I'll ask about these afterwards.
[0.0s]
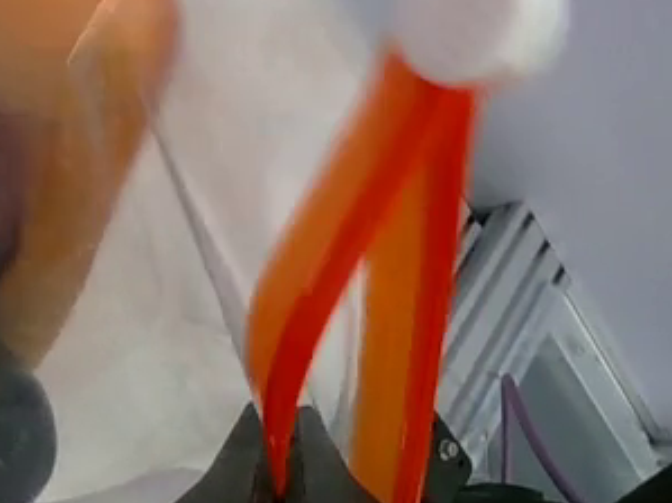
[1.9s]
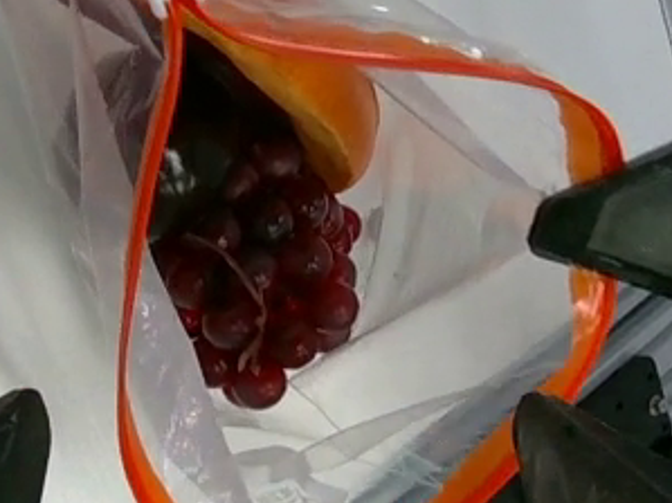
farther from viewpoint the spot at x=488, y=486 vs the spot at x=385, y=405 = the spot at x=385, y=405
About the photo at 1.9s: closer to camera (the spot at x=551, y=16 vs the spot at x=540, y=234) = the spot at x=540, y=234
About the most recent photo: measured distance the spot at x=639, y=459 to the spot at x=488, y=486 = 5.8 inches
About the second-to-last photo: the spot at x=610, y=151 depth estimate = 26.1 inches
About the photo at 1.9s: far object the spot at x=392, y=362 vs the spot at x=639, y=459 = the spot at x=392, y=362
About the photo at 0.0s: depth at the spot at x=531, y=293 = 28.6 inches
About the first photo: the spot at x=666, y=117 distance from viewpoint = 24.4 inches
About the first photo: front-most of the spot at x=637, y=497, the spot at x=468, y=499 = the spot at x=637, y=497
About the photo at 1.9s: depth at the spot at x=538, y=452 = 5.6 inches
